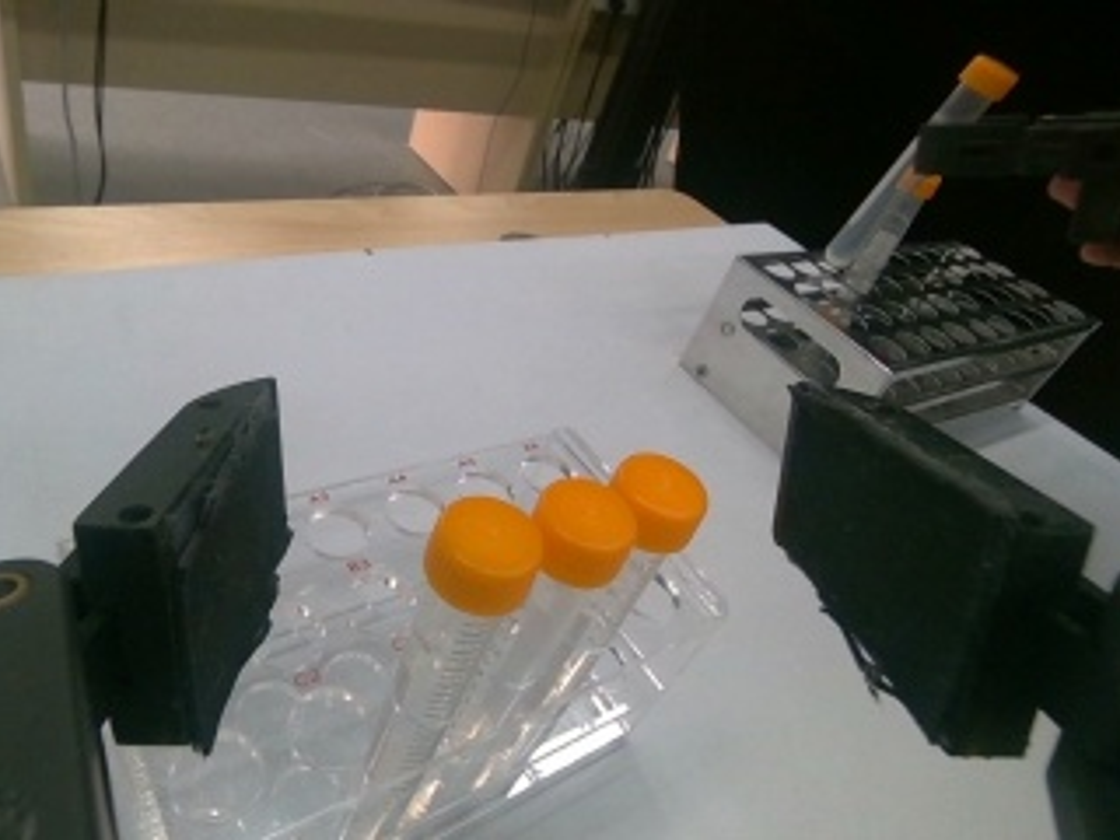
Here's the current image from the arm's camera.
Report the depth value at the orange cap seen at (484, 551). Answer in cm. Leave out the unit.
13.6
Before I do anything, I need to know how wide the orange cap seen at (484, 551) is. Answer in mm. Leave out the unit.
19
